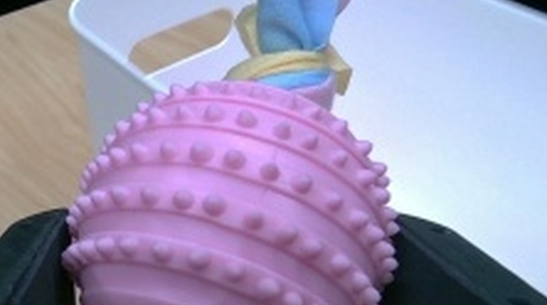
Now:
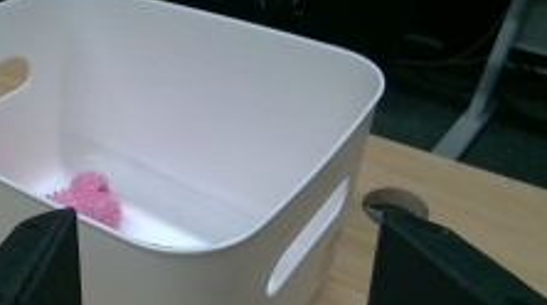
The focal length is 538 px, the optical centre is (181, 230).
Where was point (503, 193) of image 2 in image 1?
out of view
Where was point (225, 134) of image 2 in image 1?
[456, 145]
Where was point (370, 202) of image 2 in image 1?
out of view
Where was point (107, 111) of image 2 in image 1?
hidden
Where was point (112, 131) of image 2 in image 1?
hidden
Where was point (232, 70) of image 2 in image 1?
[500, 73]
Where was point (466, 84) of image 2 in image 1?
out of view
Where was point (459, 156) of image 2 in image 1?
out of view
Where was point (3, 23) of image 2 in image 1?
out of view
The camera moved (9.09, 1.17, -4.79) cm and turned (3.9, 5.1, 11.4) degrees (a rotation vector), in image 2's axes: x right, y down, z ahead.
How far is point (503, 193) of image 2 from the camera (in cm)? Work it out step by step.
Match in image 1: out of view, so can't triangulate
Depth ≈ 42.3 cm
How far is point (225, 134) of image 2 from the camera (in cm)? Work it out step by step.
Match in image 1: (456, 145)
Lens distortion: small
With the camera's turn undone = (456, 145) rotated by (-3.9, -5.1, -11.4) degrees = (378, 139)
Shift in x = 378 - 225 = 153 px
Pixels from centre = 378 - 181 = 197 px
Depth = (focal length × move right - pixels from centre × move ahead) / shift = (538 × 9.09 - 197 × (-4.79)) / 153 = (4890.42 - (-943.63)) / 153 = 5834.05 / 153 = 38.1 cm
